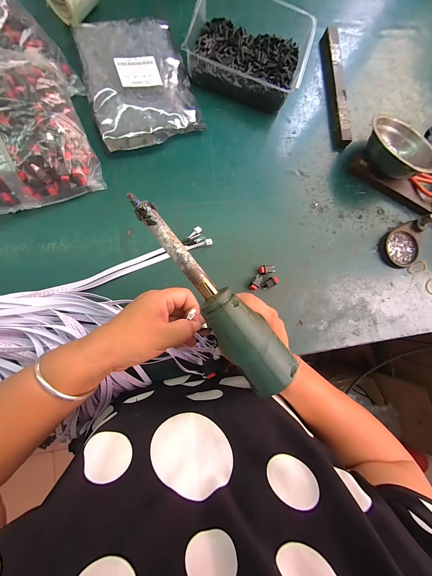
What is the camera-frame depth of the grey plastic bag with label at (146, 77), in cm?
35.2
